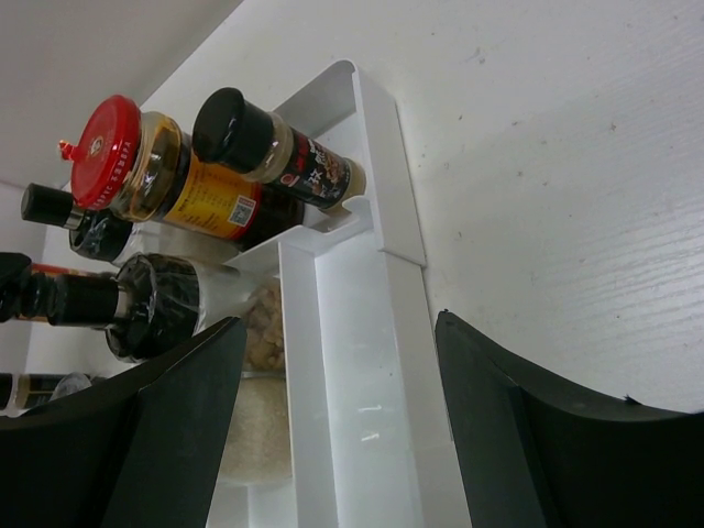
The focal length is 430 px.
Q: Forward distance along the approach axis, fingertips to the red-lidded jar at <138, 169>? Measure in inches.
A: 4.2
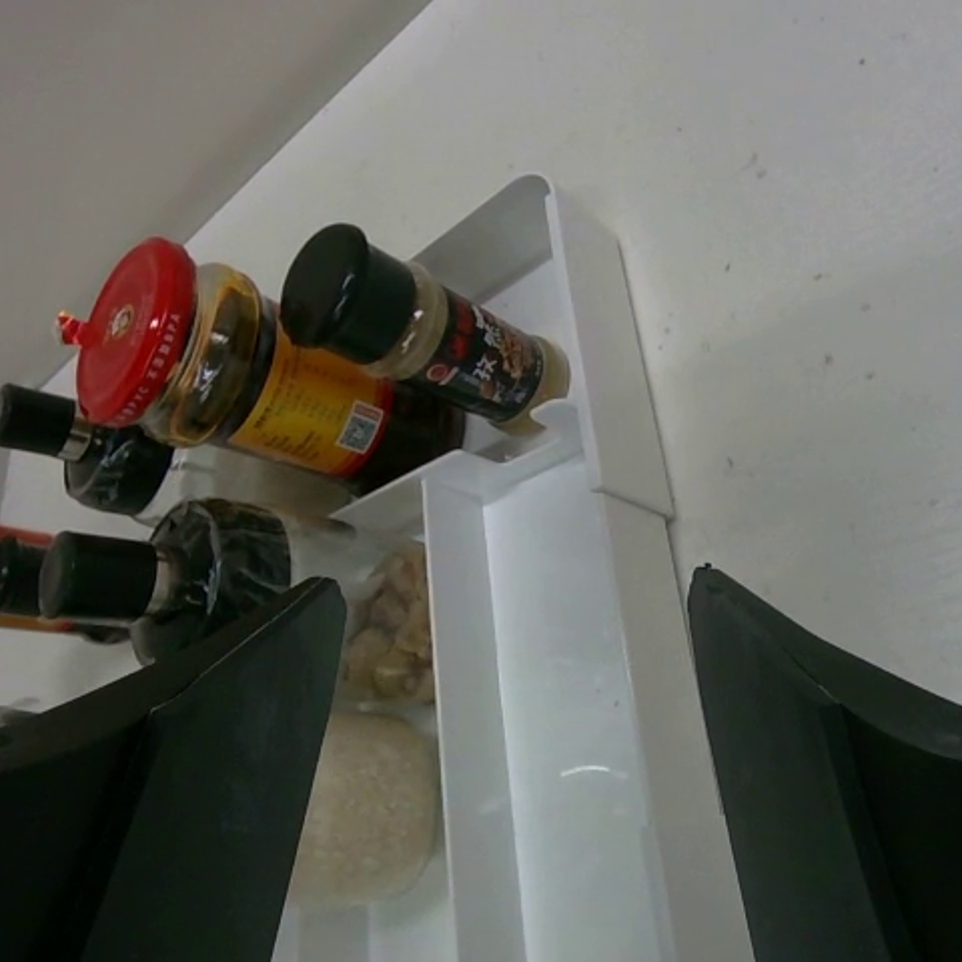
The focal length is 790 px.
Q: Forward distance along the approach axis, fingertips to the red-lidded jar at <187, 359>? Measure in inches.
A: 4.4
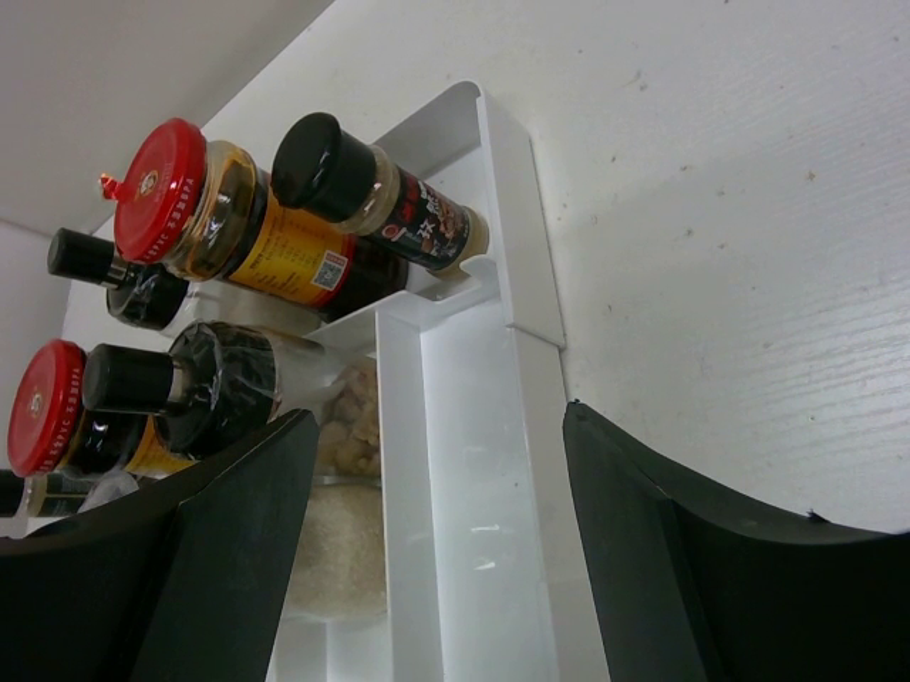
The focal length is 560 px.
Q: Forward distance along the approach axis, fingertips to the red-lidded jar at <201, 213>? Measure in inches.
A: 4.3
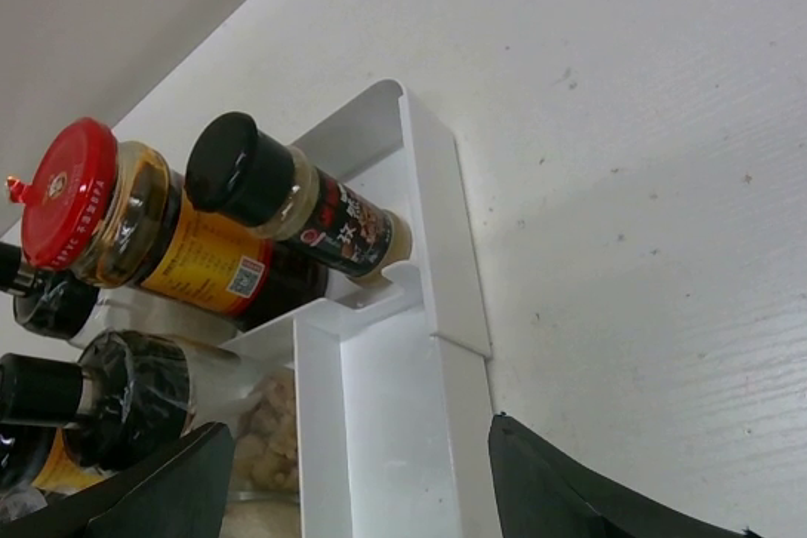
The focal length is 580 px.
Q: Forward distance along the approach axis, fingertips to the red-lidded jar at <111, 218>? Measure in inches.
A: 4.3
